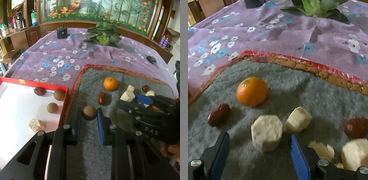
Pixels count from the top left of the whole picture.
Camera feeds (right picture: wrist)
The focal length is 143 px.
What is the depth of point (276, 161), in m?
0.119
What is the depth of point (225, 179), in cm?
11.6
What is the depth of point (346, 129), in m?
0.110
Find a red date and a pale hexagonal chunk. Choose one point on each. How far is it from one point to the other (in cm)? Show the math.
Red date: pixel (219, 114), depth ≈ 15.0 cm
Pale hexagonal chunk: pixel (266, 135), depth ≈ 11.0 cm
Offset across the image ≈ 5.0 cm
Depth offset = 15.0 - 11.0 = 4.0 cm
Total distance = √(offset across the image² + depth offset²) = √(5.0² + 4.0²) = 6.4 cm
